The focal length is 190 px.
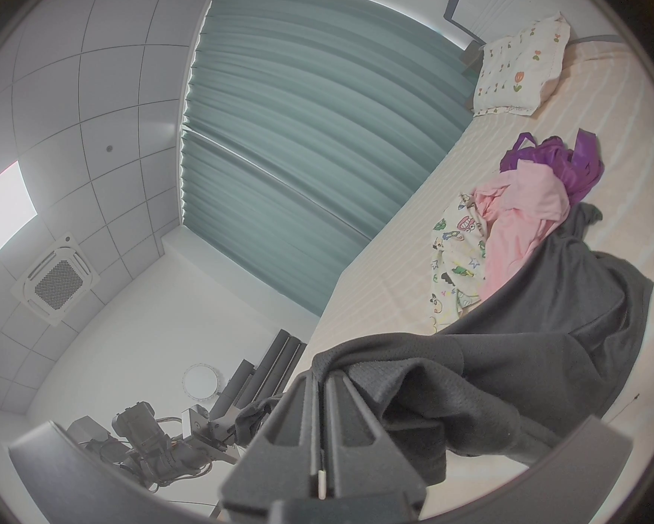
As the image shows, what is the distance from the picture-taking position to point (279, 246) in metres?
2.37

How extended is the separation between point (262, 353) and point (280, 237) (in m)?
1.68

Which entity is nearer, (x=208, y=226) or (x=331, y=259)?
(x=331, y=259)

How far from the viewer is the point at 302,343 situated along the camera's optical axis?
2.63m

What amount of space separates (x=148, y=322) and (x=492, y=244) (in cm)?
340.7

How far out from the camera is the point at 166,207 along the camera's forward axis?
7.391ft

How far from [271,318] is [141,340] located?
6.279ft

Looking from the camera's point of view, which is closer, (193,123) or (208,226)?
(193,123)

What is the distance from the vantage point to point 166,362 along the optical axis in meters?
1.87

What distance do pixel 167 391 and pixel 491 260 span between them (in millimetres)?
3143

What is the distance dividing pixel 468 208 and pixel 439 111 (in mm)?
1260

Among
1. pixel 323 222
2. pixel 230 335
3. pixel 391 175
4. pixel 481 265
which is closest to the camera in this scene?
pixel 481 265

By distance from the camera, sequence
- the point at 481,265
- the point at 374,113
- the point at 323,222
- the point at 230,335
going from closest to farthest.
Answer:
the point at 481,265, the point at 374,113, the point at 323,222, the point at 230,335

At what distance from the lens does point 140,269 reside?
225.4 centimetres

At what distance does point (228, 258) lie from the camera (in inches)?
111.24

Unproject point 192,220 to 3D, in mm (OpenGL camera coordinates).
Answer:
(-2144, 684, -2653)

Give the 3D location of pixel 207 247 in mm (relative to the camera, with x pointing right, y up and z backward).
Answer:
(-1897, 239, -2754)

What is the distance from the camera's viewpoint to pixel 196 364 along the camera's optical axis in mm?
2045

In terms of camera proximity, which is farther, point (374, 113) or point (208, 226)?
point (208, 226)

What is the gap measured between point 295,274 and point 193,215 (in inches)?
72.92

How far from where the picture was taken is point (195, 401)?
1.76 m

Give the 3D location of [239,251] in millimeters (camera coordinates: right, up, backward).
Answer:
(-1305, 161, -2717)

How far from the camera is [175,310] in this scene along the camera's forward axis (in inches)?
90.66
